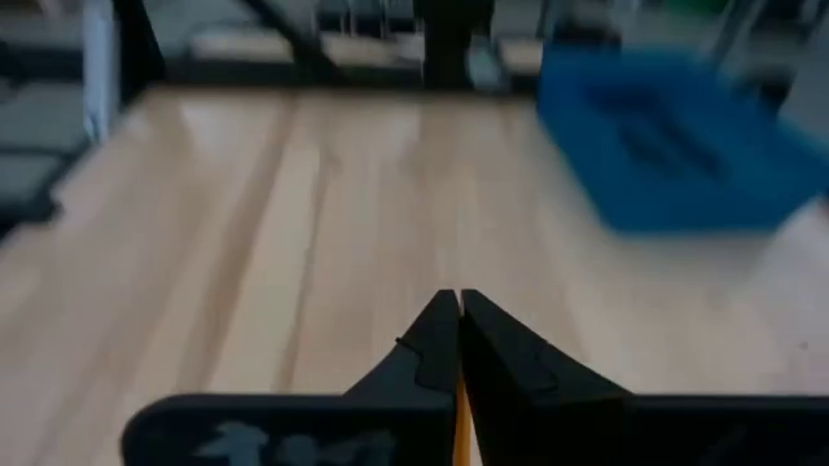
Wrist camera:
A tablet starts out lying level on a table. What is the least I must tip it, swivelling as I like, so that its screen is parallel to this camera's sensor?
46 degrees

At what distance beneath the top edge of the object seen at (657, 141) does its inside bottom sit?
62 millimeters

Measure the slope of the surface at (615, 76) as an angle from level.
85 degrees

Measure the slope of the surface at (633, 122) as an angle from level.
1 degree

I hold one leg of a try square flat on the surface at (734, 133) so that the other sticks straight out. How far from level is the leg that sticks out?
11 degrees

